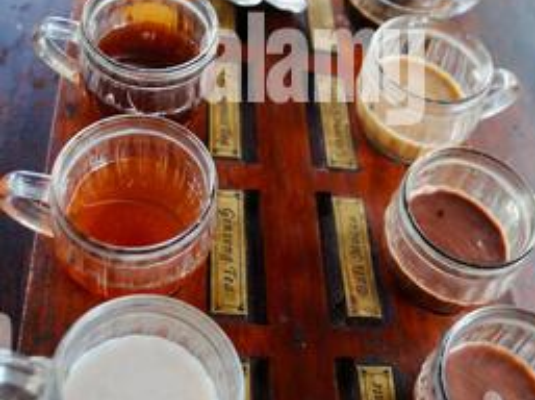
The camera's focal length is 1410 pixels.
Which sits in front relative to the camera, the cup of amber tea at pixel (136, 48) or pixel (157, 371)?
Pixel (157, 371).
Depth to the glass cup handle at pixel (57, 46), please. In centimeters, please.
Approx. 60.4 cm.
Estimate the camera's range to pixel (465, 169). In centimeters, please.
Approx. 62.8 cm.
